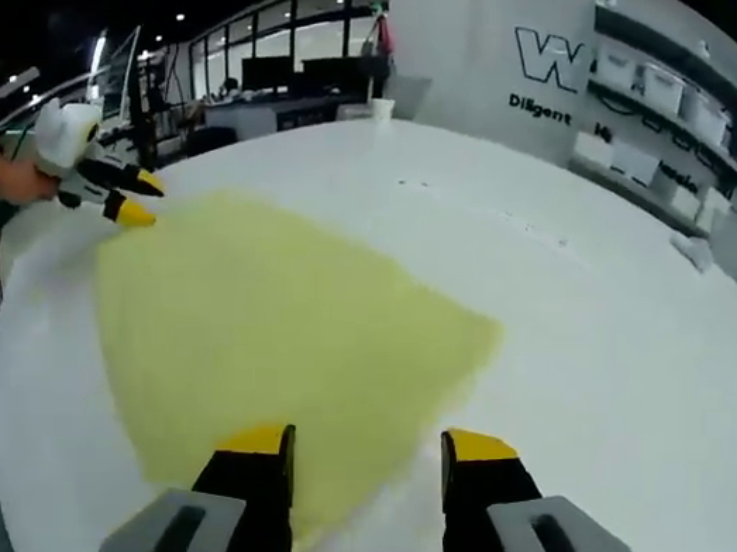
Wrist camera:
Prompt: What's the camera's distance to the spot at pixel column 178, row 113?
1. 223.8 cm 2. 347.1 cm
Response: 2.

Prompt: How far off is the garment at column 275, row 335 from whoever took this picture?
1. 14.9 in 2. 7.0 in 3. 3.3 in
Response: 2.

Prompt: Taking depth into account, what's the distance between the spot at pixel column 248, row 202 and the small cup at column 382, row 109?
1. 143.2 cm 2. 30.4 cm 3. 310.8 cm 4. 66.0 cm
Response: 4.

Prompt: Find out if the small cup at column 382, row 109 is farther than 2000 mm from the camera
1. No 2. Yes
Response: 1.

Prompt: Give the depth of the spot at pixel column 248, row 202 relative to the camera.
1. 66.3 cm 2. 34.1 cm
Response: 2.

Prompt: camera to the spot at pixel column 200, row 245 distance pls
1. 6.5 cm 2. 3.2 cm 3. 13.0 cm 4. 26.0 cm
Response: 4.

